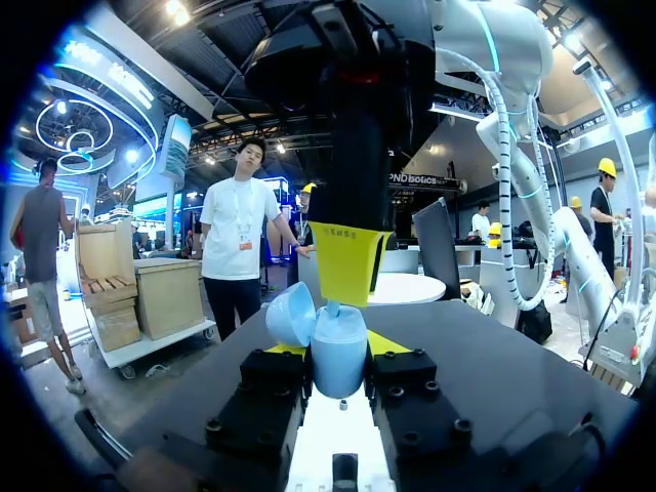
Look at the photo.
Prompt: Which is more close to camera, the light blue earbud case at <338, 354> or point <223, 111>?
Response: light blue earbud case at <338, 354>

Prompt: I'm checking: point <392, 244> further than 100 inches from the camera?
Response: No.

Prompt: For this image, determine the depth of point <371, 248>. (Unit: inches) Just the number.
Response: 2.8

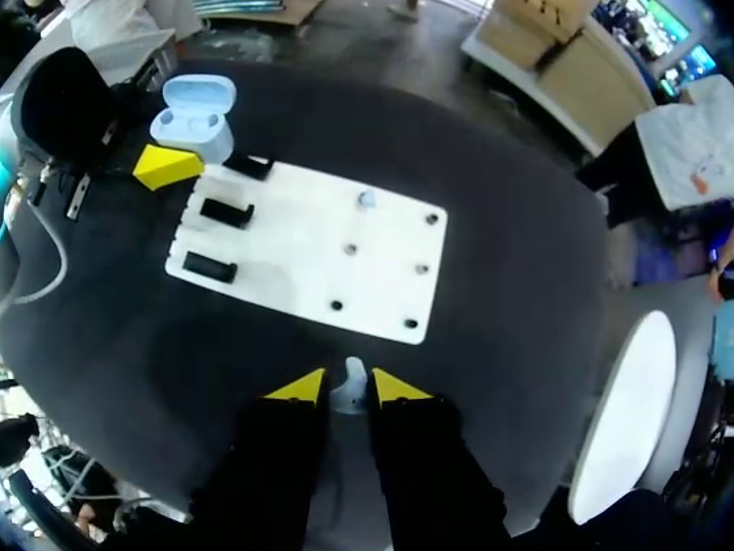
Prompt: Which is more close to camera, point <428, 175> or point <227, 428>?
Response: point <227, 428>

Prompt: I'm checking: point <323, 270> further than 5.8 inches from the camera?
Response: Yes.

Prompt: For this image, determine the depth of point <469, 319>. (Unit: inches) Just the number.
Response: 12.2

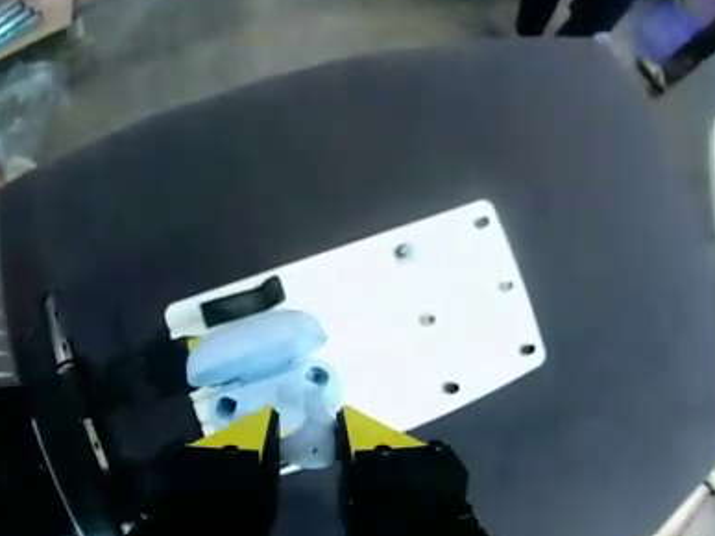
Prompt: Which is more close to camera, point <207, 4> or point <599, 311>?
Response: point <599, 311>

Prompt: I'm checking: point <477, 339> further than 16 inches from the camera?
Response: No.

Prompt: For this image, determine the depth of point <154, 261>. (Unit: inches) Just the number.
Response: 11.6

